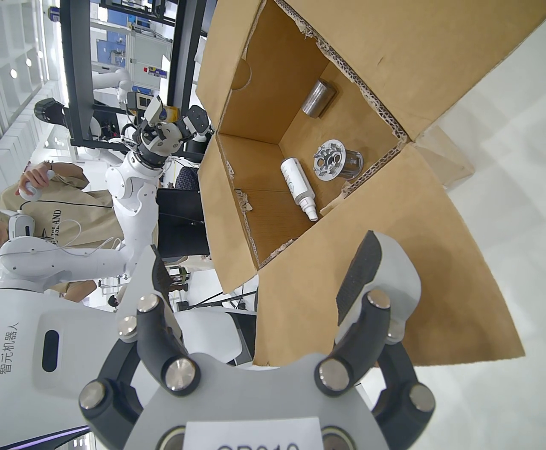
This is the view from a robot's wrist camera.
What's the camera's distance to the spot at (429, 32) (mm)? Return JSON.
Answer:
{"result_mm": 106}
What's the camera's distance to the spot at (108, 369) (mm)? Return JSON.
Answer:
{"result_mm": 68}
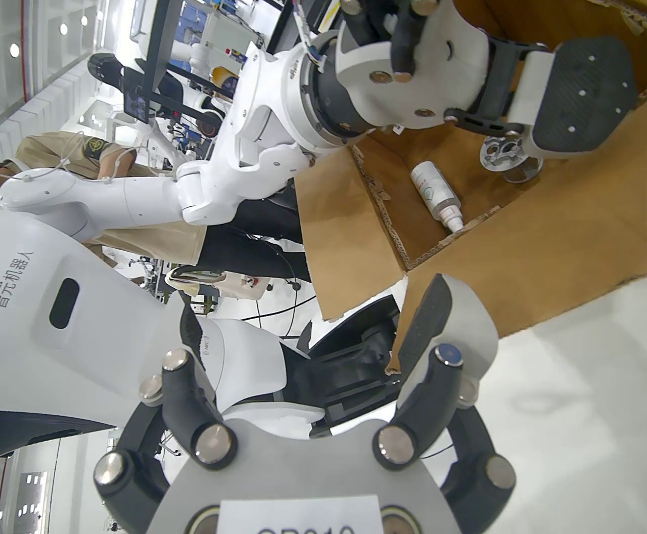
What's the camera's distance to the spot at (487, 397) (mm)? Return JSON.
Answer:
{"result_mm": 294}
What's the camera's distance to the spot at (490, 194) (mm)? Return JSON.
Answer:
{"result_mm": 295}
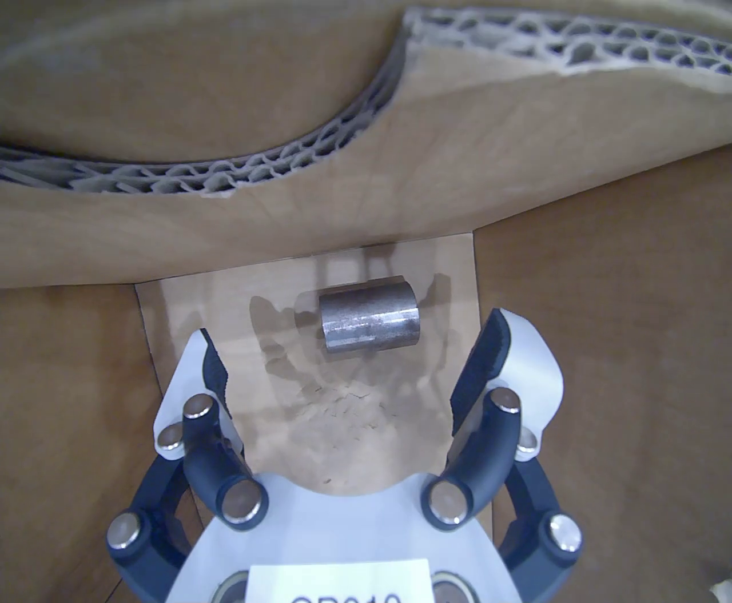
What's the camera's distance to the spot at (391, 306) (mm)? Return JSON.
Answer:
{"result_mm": 146}
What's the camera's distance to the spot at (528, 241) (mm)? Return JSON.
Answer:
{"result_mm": 130}
